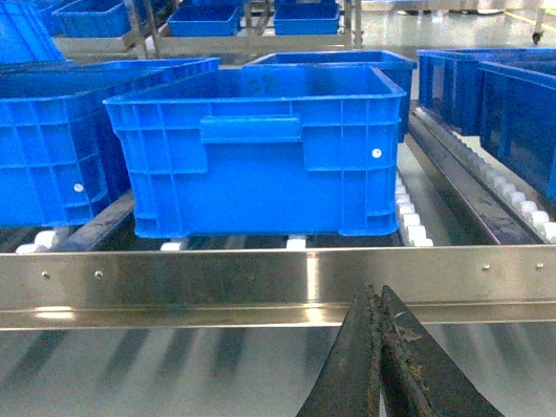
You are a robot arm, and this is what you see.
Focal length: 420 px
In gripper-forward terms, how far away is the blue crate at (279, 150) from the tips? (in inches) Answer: 13.3 inches
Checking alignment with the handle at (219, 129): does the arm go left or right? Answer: left
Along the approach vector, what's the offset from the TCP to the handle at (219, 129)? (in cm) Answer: 33.0 centimetres
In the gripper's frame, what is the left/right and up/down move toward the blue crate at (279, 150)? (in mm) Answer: left by 71 millimetres, down by 103 millimetres
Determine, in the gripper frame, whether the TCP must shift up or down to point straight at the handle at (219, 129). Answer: down
